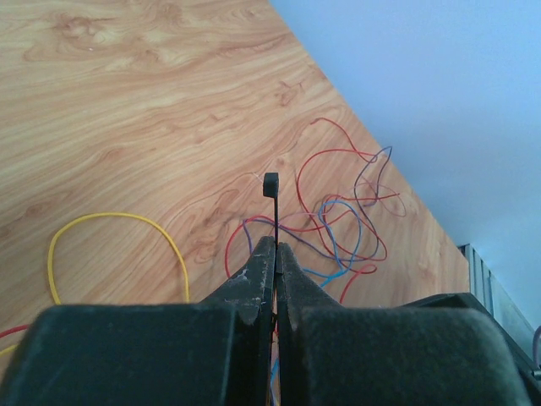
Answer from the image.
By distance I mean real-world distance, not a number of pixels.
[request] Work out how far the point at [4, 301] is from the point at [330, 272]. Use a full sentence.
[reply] A string stretched from the point at [4, 301] to the point at [330, 272] would measure 24.9 centimetres.
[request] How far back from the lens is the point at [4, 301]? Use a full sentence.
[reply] Measured from the camera, the point at [4, 301] is 15.4 centimetres away.
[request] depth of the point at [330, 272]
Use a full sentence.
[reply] The point at [330, 272] sits 32.4 centimetres from the camera.
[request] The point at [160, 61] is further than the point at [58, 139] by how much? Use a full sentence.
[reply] The depth of the point at [160, 61] minus the depth of the point at [58, 139] comes out to 9.3 centimetres.
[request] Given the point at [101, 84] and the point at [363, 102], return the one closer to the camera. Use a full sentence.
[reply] Of the point at [101, 84] and the point at [363, 102], the camera is closer to the point at [101, 84].
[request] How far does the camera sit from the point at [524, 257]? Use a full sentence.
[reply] The photo places the point at [524, 257] at a depth of 62.7 centimetres.
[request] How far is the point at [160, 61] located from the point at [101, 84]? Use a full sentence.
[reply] The distance from the point at [160, 61] to the point at [101, 84] is 7.2 centimetres.
